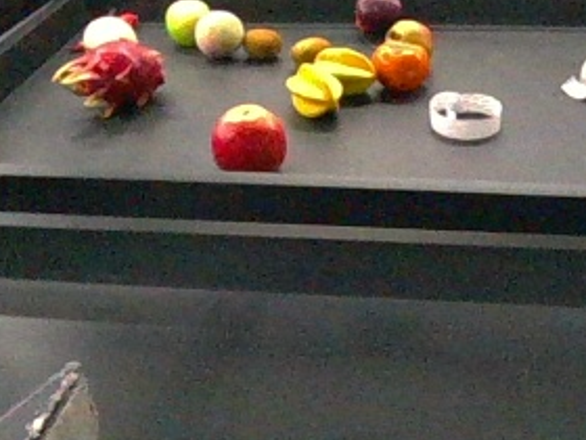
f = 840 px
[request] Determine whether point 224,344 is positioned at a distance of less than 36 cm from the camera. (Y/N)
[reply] N
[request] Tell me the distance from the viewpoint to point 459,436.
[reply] 68.6 cm from the camera.
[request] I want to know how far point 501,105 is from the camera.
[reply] It's about 118.1 cm away.
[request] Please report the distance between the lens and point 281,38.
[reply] Estimated at 143.5 cm.
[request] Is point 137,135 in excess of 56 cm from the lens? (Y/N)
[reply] Y
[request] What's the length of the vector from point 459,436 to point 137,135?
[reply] About 66.3 cm, straight-line.
